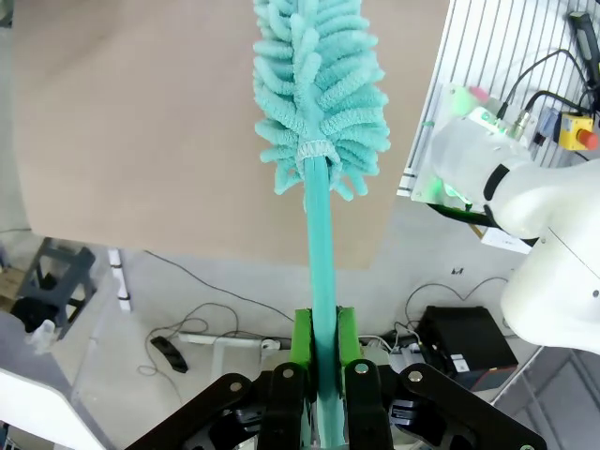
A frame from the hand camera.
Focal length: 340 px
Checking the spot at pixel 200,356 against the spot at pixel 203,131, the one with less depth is the spot at pixel 203,131.
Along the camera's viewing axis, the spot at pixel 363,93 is 0.138 m out.
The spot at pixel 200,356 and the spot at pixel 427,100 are 1.987 m apart.
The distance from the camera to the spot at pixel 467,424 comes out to 0.075 m.
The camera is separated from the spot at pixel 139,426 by 2.637 m.
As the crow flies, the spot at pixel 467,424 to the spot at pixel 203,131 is 0.419 m.
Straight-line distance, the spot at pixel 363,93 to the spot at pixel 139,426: 3.549 m.
